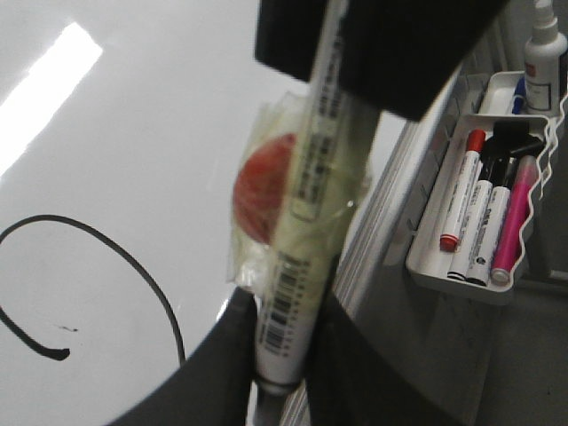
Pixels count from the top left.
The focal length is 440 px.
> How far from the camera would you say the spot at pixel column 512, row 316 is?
I'd say 37.9 in.
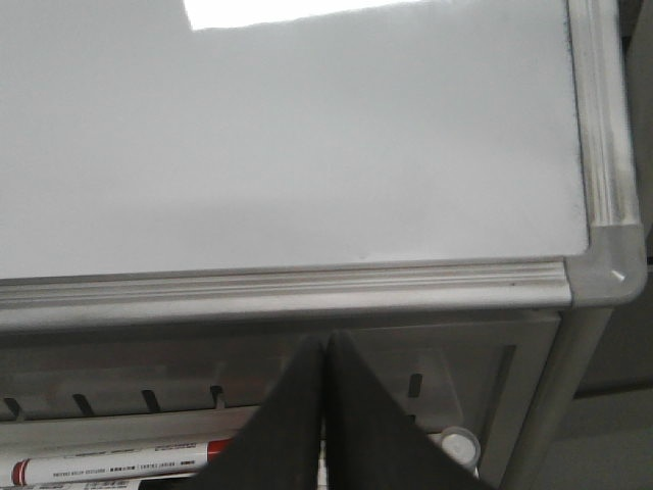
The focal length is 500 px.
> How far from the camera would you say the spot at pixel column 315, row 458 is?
I'd say 2.7 in.
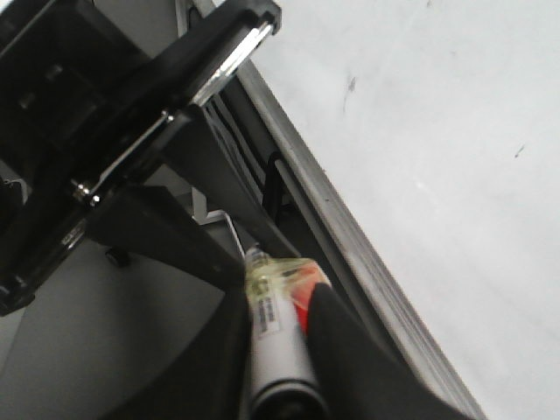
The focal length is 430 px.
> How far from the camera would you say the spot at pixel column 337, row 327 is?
I'd say 3.6 in.
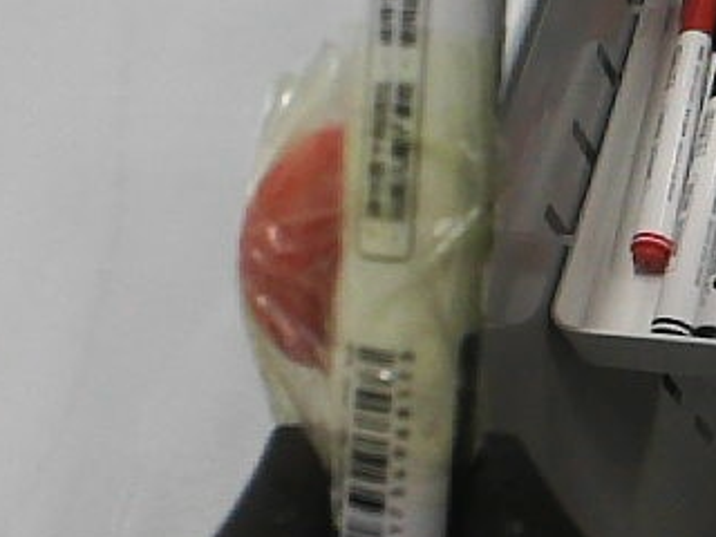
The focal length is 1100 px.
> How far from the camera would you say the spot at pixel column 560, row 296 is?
I'd say 15.9 in.
